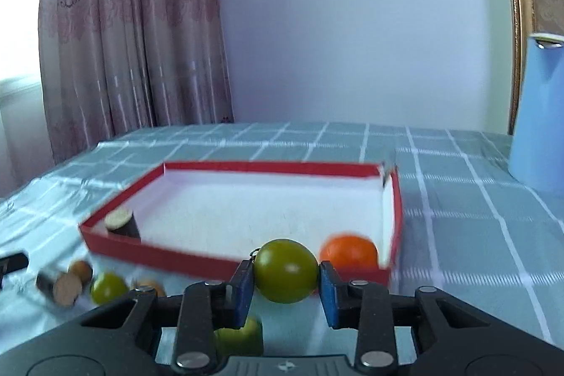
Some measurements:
**If the orange fruit near (348, 251) slid into the green tomato near (108, 285), which way would the green tomato near (108, 285) get knocked from the camera's view, left or right?**
left

**To place a cup beside the green tomato near (108, 285) on the side away from the orange fruit near (348, 251), should it go right or left of the green tomato near (108, 285) in the image?**
left

